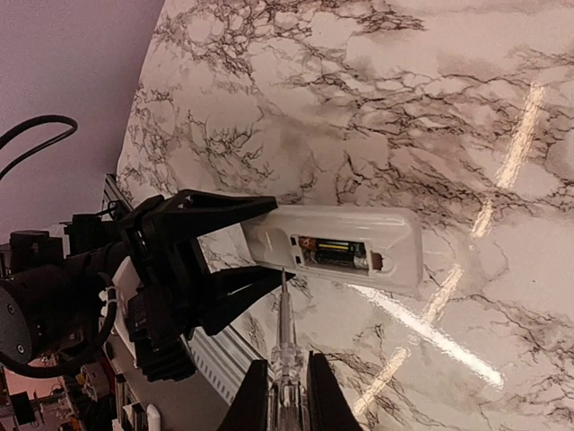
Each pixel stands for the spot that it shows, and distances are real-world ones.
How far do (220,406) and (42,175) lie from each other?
620mm

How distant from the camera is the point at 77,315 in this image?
177mm

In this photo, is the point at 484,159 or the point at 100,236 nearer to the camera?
the point at 484,159

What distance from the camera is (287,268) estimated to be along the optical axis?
210 mm

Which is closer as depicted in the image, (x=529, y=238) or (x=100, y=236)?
(x=529, y=238)

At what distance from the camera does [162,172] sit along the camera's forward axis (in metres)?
0.48

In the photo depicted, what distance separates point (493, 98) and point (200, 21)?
432mm

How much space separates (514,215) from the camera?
0.18 m

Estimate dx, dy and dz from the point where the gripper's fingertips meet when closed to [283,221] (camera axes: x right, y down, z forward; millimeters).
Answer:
(0, -46, 100)

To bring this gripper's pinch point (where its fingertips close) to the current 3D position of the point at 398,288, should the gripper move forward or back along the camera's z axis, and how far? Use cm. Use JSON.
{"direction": "forward", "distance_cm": 6.6}

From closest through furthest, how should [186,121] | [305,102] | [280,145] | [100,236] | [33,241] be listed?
[33,241], [305,102], [280,145], [186,121], [100,236]

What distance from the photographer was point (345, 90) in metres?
0.27

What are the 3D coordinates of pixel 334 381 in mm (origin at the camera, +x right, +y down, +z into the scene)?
(15, 45, 75)

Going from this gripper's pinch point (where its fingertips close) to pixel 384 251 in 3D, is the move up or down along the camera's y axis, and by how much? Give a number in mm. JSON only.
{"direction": "up", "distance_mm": 31}

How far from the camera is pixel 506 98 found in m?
0.17

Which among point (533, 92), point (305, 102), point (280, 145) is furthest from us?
point (280, 145)

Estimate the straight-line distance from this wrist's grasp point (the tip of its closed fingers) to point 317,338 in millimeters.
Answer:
216

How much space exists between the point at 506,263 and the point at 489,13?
7.70 inches

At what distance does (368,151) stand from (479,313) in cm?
16.2

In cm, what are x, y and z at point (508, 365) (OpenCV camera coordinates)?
(17.7, 11.7, 17.4)

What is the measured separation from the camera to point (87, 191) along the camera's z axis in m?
0.68

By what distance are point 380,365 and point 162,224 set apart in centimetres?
22.0

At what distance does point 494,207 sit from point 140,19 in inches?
27.89

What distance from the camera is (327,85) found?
277 mm

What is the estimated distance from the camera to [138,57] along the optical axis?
57.4 cm

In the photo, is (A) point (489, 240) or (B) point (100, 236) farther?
(B) point (100, 236)

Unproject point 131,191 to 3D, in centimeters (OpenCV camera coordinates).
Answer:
(-30.1, -4.3, 57.8)
